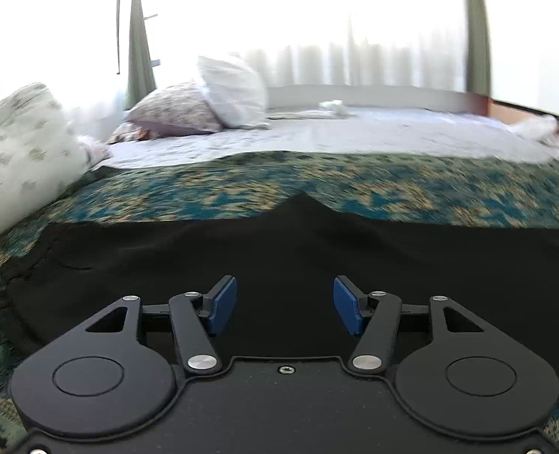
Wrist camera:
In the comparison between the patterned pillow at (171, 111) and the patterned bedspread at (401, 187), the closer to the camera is the patterned bedspread.
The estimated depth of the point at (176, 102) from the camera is 101.3 cm.
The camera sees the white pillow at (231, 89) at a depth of 98.1 cm.
